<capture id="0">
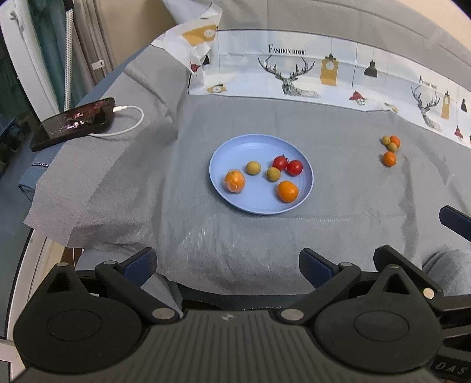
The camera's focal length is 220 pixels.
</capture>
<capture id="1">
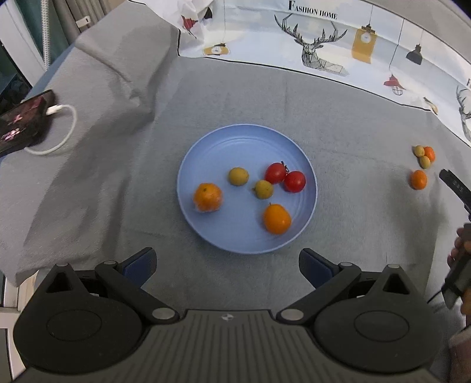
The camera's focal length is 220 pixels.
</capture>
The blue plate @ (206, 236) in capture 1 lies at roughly 27.3 cm from the camera.
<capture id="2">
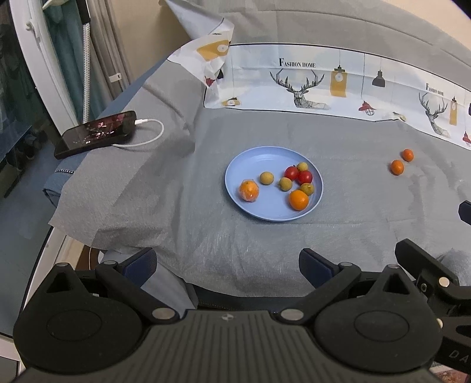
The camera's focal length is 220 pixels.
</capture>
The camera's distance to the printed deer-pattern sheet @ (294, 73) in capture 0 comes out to 63.3 cm.
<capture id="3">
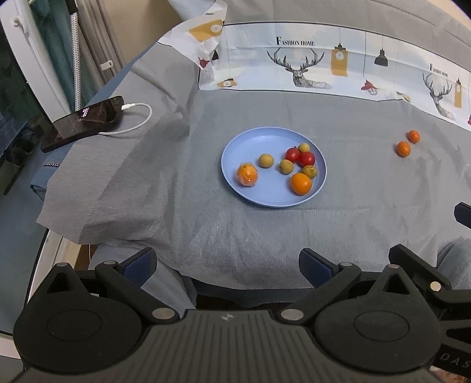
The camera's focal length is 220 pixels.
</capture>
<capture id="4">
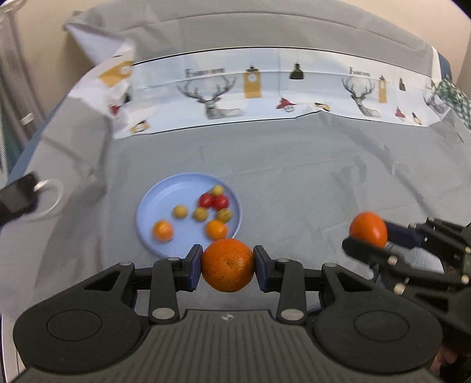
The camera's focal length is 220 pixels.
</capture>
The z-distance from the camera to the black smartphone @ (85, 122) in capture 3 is 27.5 cm.
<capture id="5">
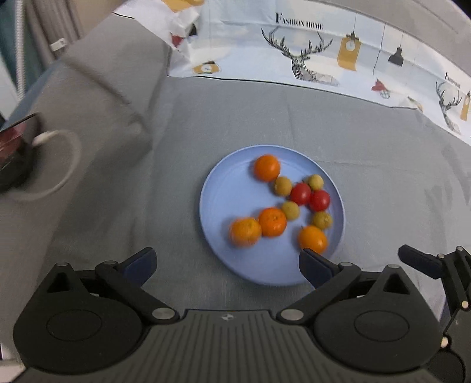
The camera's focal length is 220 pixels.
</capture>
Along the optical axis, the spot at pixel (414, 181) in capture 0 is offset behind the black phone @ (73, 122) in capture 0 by 13.4 cm.
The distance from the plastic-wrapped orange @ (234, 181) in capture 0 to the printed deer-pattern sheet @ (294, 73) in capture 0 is 51.7 cm.
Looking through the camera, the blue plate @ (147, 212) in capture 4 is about 40.2 cm away.
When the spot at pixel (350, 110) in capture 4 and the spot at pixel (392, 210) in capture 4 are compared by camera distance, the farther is the spot at pixel (350, 110) in capture 4.
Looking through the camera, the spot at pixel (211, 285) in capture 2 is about 32.9 cm away.
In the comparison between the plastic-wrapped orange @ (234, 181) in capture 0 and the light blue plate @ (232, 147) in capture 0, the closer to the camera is the plastic-wrapped orange.
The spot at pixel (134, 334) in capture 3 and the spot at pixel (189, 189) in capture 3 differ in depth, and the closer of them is the spot at pixel (134, 334) in capture 3.
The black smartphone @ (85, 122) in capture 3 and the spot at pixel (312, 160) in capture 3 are 39.7 cm apart.
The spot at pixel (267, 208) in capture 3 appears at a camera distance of 35.8 cm.
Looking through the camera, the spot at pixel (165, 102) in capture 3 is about 37.3 cm away.
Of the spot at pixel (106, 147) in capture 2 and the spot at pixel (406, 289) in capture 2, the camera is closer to the spot at pixel (406, 289) in capture 2.
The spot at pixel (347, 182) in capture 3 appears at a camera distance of 37.6 cm.
